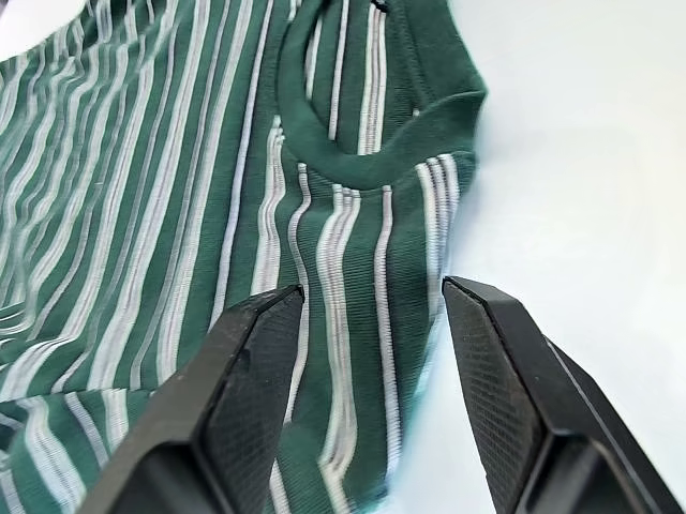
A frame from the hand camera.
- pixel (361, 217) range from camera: 13 cm
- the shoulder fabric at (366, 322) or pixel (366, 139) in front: The shoulder fabric at (366, 322)
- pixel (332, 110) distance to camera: 15 cm
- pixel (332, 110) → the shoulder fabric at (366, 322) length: 10 cm
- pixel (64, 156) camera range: 23 cm
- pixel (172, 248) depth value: 16 cm
